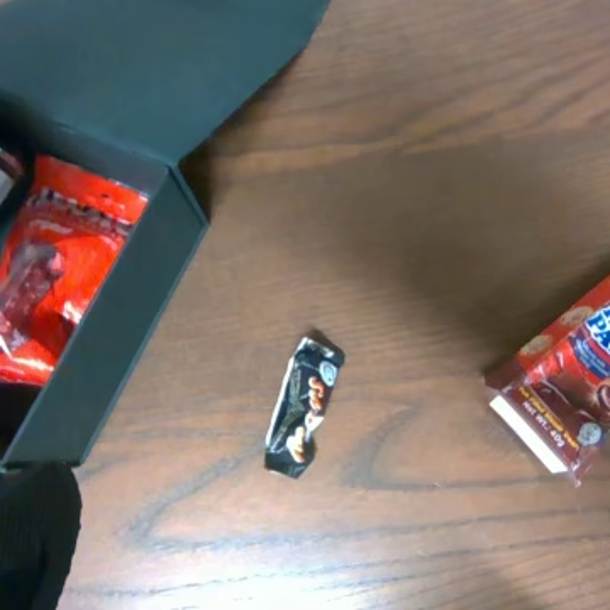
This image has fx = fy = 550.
- which one closer to gripper, the black box @ 121,77 or the dark wrapper @ 317,361?
A. the black box B. the dark wrapper
- B
